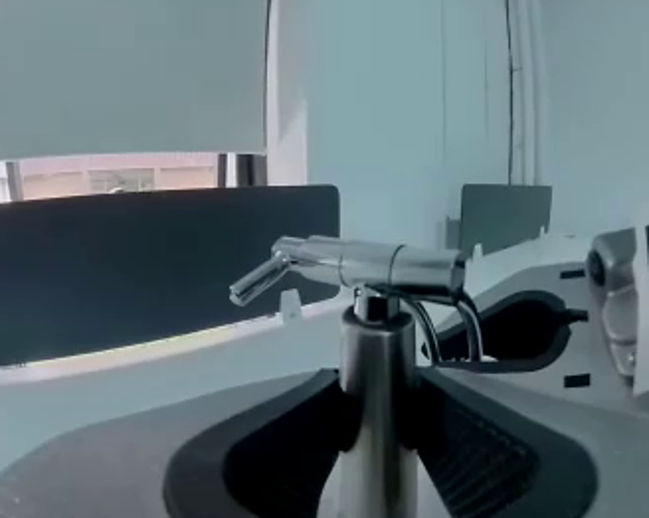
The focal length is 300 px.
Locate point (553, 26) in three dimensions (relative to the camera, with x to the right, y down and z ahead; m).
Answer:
(1.143, -1.215, 0.984)

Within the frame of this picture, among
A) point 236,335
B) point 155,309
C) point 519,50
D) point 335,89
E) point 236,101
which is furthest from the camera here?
point 519,50

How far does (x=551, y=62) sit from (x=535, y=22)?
229 mm

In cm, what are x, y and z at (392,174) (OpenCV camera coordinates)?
(18.2, -23.0, 77.5)

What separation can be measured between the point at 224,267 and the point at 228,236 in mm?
54

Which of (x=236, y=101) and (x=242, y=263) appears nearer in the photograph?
(x=242, y=263)

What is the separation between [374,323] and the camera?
0.290 feet

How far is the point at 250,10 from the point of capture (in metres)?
0.66

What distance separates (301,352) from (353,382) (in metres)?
0.41

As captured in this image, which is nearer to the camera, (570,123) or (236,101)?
(236,101)

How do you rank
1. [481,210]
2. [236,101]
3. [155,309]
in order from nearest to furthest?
[155,309]
[236,101]
[481,210]

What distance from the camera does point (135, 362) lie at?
45.6 centimetres

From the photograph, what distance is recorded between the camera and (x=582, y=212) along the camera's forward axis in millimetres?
1114

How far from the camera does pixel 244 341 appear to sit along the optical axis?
1.745 feet

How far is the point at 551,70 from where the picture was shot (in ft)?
3.50

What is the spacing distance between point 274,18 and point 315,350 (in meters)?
0.84

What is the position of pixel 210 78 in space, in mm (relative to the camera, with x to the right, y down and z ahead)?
(-299, -437, 662)

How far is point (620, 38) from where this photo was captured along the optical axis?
0.74 meters

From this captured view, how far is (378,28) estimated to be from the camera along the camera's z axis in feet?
2.16

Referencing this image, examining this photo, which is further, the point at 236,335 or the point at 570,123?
the point at 570,123

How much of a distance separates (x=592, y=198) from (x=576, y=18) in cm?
96.4

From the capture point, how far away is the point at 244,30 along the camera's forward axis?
0.67m

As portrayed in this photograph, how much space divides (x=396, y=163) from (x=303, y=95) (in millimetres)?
317
